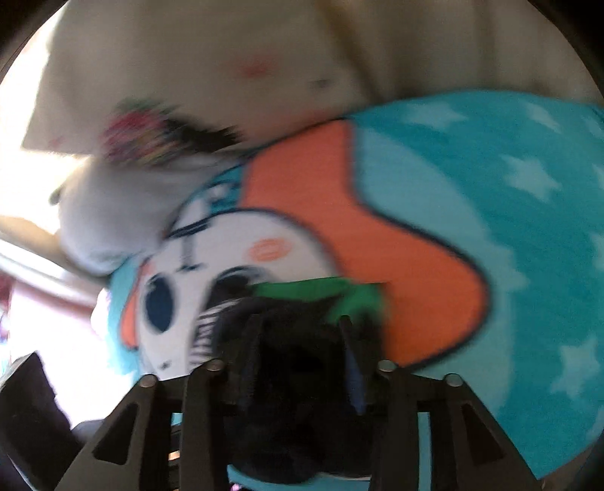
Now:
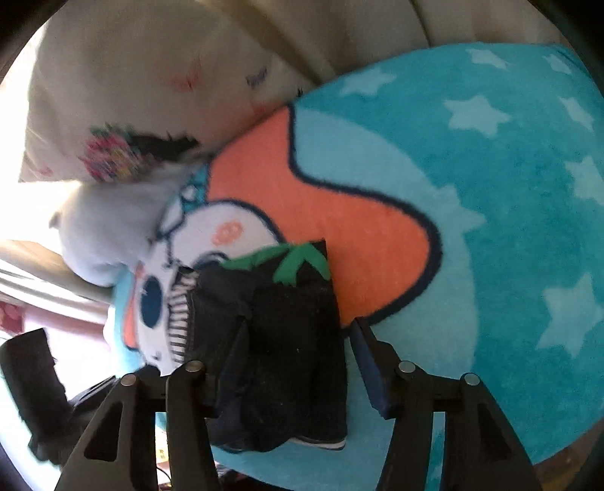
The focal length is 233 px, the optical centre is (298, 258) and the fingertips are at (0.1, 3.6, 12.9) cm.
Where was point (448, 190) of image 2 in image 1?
[503, 250]
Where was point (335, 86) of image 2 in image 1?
[398, 111]
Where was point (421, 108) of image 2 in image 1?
[486, 158]
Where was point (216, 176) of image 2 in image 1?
[256, 181]
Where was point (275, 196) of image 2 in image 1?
[330, 220]
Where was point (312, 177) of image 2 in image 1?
[373, 208]
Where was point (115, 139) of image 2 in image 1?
[147, 118]
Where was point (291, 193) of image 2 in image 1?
[349, 220]
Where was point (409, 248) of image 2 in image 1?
[463, 300]
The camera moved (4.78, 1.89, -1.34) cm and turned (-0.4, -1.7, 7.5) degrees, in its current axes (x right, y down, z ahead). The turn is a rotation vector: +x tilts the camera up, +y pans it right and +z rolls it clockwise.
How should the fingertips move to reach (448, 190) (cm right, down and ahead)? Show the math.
Match in image 1: (503, 250)
Lens distortion: too large to triangulate
Depth by eye: about 12.5 cm
Right of the camera: about 9.9 cm
Down from the camera: about -4.5 cm
From the fingertips = (right, down, depth) - fingertips = (9.9, -4.5, 12.5) - (0.1, 3.6, 12.9) = (9.8, -8.1, -0.4) cm
Between the fingers? no
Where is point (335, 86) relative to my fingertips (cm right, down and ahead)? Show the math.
Match in image 1: (398, 111)
Lens distortion: too large to triangulate
Depth by eye: about 19.4 cm
Right of the camera: about 3.9 cm
Down from the camera: about -18.2 cm
From the fingertips = (right, down, depth) - fingertips = (3.9, -18.2, 19.4) - (0.1, 3.6, 12.9) = (3.8, -21.8, 6.5) cm
Between the fingers? no
